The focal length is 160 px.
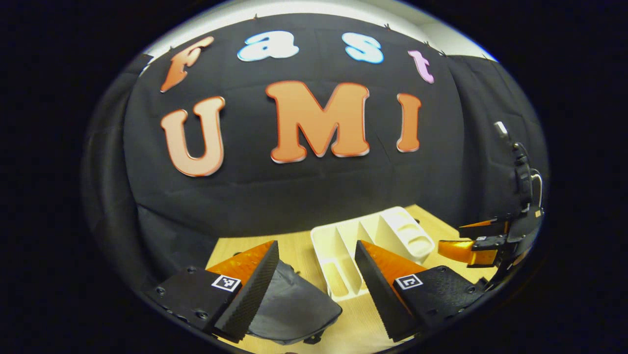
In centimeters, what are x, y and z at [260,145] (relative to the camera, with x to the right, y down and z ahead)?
(-17.2, -13.2, 48.5)

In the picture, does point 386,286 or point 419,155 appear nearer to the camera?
point 386,286

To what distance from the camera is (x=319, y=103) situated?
459 millimetres

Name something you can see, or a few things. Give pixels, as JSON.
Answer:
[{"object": "soft grey schoolbag", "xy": [289, 307]}]

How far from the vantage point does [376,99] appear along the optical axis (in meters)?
0.48

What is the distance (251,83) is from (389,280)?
1.943ft

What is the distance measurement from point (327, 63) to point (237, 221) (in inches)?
31.60

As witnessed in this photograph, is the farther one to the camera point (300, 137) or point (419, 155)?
point (419, 155)

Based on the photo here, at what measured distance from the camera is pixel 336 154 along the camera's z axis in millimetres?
547

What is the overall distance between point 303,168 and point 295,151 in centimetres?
7.6

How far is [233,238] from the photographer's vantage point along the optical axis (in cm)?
67.8

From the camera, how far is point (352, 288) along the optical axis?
373 mm

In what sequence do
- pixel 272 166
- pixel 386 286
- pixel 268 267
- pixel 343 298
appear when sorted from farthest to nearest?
pixel 272 166 → pixel 343 298 → pixel 268 267 → pixel 386 286

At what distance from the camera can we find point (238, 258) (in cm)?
10.2

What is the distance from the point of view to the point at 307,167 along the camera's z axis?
559 millimetres

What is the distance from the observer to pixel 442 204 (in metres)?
0.78

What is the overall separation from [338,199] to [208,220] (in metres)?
0.61

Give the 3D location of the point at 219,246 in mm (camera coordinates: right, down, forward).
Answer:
(-462, 368, 617)
